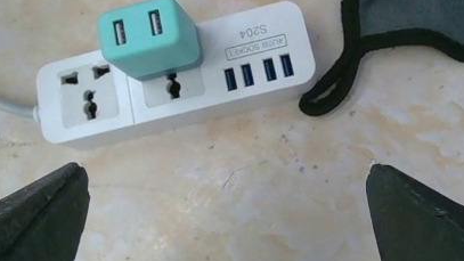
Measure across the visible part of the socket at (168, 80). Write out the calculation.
Real size ≈ 15.7 cm
Opposite edges: (39, 114), (309, 44)
Apparent size = √((309 - 39)² + (114 - 44)²) = 279 px
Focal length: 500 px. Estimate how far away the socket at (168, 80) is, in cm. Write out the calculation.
Distance from the camera = focal length · real size / apparent size = 500 · 15.7 / 279 = 28.1 cm
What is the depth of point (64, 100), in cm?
27.9
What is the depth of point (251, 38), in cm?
26.9
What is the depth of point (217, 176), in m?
0.289
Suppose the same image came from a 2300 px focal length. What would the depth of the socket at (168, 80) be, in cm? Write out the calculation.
Distance from the camera = focal length · real size / apparent size = 2300 · 15.7 / 279 = 129.4 cm
